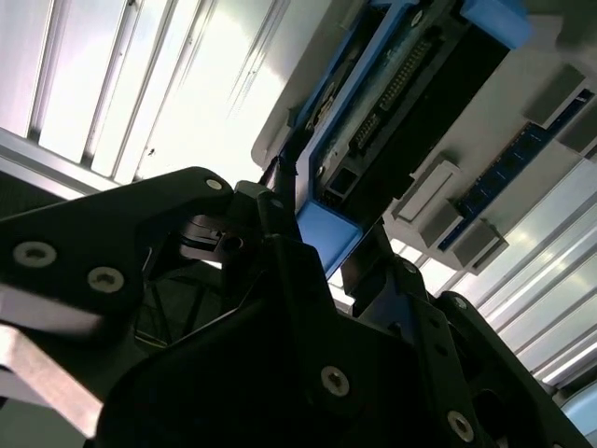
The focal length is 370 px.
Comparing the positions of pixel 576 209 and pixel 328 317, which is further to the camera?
pixel 576 209

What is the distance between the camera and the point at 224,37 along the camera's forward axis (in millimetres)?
237

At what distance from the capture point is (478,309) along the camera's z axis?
0.350 metres

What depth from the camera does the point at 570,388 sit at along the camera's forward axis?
1.286ft

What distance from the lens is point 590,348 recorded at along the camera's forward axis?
14.68 inches

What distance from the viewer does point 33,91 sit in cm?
25.5

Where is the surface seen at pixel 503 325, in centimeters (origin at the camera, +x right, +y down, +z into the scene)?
(20.2, 10.1, 36.0)

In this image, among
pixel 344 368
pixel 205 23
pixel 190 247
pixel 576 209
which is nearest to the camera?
pixel 344 368

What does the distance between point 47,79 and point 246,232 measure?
237 mm

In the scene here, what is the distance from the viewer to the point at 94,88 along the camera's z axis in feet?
0.833

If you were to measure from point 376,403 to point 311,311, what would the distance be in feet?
0.070

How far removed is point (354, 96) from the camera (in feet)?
0.411

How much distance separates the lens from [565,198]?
0.952ft

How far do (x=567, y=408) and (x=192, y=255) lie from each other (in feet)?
1.478

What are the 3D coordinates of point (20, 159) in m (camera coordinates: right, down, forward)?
(-0.212, -0.048, 0.280)

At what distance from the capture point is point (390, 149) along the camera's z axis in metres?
0.110

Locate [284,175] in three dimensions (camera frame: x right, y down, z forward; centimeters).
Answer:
(-0.5, -1.7, 13.8)

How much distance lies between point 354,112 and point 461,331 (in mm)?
74

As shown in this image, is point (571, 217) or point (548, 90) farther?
point (571, 217)

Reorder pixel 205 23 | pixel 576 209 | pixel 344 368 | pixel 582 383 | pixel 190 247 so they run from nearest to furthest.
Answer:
pixel 344 368
pixel 190 247
pixel 205 23
pixel 576 209
pixel 582 383

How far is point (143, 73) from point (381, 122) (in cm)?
20.3

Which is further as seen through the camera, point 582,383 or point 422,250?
point 582,383

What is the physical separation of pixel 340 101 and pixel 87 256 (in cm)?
9.9
